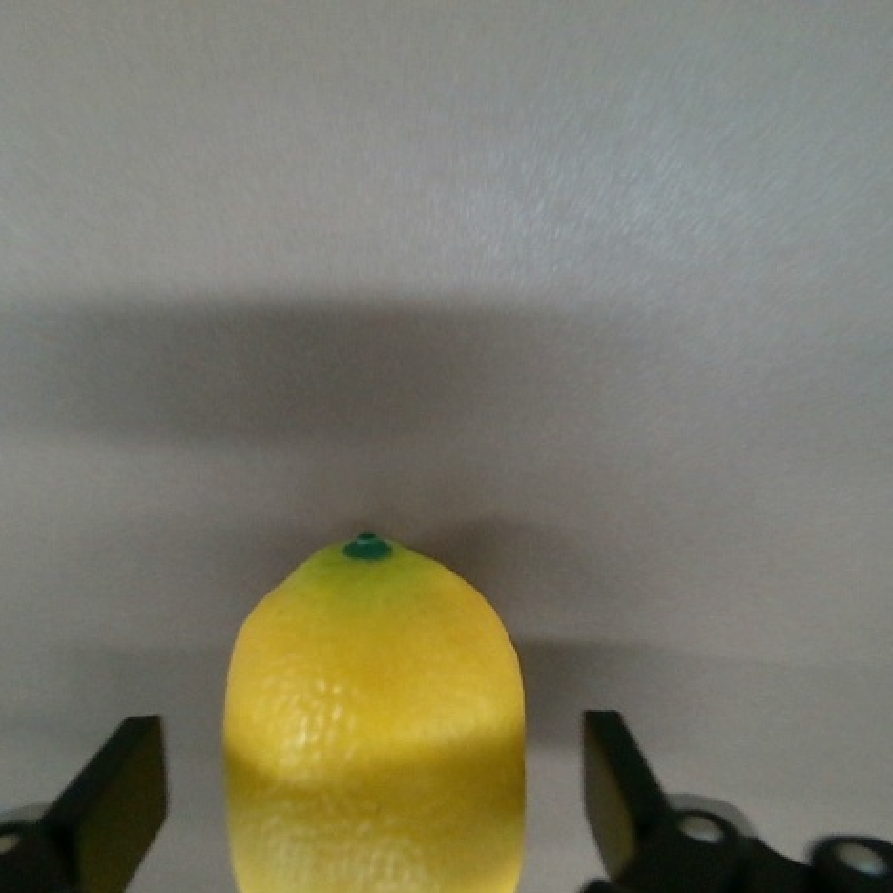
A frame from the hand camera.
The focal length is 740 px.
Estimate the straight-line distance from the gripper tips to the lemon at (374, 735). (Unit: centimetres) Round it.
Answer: 5
